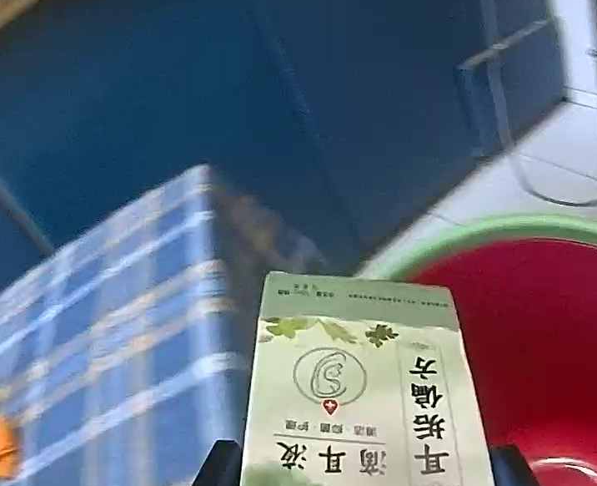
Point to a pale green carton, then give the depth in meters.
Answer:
(365, 462), 0.108 meters

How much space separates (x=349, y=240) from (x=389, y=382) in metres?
0.968

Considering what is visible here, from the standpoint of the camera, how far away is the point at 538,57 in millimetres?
1191

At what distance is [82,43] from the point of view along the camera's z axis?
2.231ft

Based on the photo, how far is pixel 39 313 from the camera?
44.0 cm

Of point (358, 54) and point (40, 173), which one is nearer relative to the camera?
point (40, 173)

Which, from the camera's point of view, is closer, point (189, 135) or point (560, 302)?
point (560, 302)

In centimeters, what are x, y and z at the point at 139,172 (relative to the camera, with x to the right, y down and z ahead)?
(-25.8, -11.9, 80.2)

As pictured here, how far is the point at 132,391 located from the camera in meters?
0.300

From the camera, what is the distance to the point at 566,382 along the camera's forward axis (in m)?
0.336

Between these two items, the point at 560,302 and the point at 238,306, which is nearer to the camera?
the point at 560,302

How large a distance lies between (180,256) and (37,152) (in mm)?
468

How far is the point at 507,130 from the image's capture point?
48.41 inches

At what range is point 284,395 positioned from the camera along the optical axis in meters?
0.122

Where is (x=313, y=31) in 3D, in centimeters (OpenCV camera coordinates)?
(1.6, -38.2, 87.0)

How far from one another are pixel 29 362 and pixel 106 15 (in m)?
0.533

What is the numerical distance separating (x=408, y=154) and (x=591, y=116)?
0.603m

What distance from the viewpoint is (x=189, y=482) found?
0.751 ft
